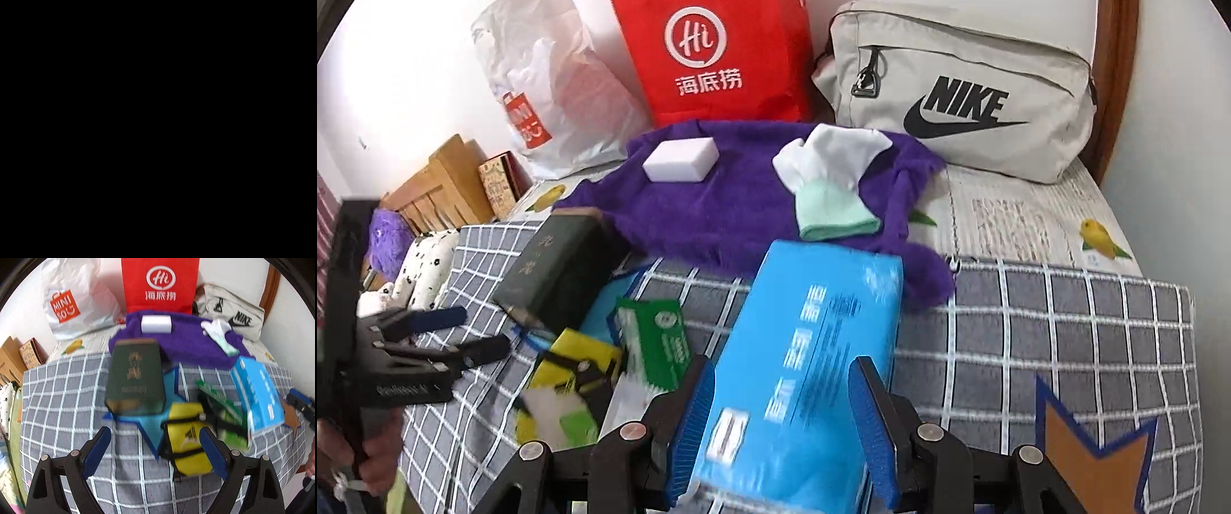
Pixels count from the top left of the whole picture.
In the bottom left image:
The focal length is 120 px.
what depth is the yellow pouch at (189,447) at
Answer in inches. Tell me briefly.
=> 5.7 inches, roughly.
what depth is the spot at pixel (103,345) at
Answer in inches. Tell me briefly.
=> 11.1 inches, roughly.
what depth is the green book at (135,376) at
Answer in inches. Tell me briefly.
=> 6.1 inches, roughly.
what depth is the spot at pixel (236,346) at
Answer in inches. Tell me briefly.
=> 11.3 inches, roughly.
what depth is the spot at pixel (214,455) at
Answer in inches. Tell me briefly.
=> 3.1 inches, roughly.
